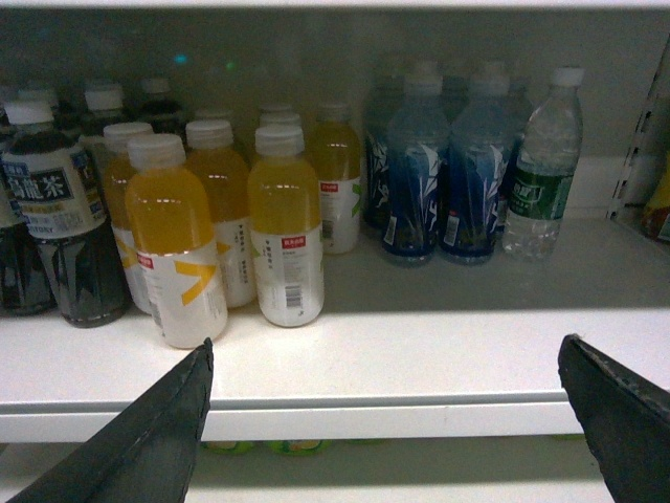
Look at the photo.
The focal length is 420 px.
Quick check: width of the bottle near [550, 149]? Don't use digits.
six centimetres
How long is the bottle near [550, 149] at its longest point? Don't use digits.
twenty-three centimetres
camera to the bottle near [550, 149] distance pls
Don't use digits.
forty-seven centimetres
